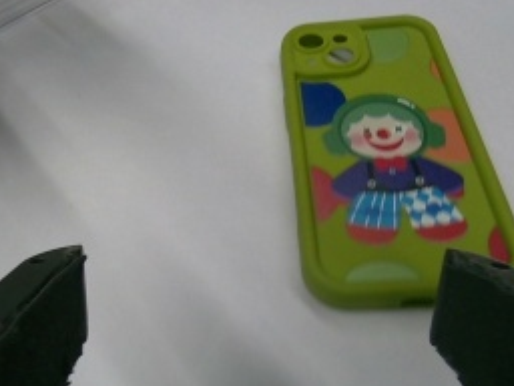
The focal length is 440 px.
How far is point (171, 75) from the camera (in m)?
0.233
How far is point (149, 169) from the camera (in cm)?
20.2
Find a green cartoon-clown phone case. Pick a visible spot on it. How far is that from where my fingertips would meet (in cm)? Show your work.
Where the fingertips would meet: at (251, 268), depth ≈ 11.2 cm
Green cartoon-clown phone case: at (402, 200), depth ≈ 16.3 cm
Ahead = object depth - fingertip depth = 16.3 - 11.2 = 5.1 cm
Right of the fingertips ≈ 6.1 cm
Down from the fingertips ≈ -2.2 cm
Distance = sqrt(ahead^2 + right^2 + down^2) = sqrt(5.1^2 + 6.1^2 + (-2.2)^2) = 8.2 cm
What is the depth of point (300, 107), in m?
0.194
